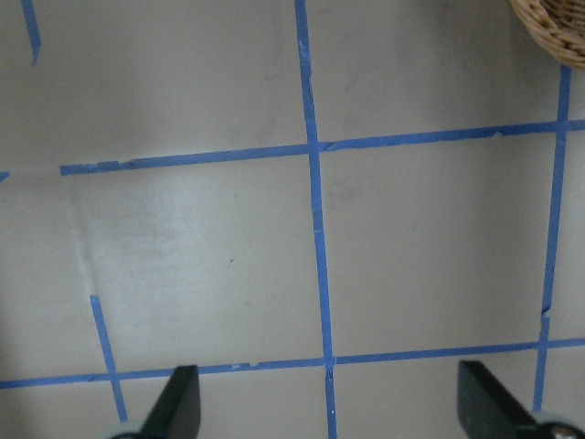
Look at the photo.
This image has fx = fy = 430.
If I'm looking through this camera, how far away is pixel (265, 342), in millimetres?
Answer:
470 millimetres
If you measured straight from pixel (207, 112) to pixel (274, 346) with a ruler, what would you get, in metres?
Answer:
0.258 metres
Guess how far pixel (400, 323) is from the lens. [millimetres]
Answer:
462 millimetres
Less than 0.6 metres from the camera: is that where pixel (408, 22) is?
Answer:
yes
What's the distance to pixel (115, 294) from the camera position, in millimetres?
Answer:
454 millimetres
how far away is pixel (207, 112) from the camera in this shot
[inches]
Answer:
15.7 inches
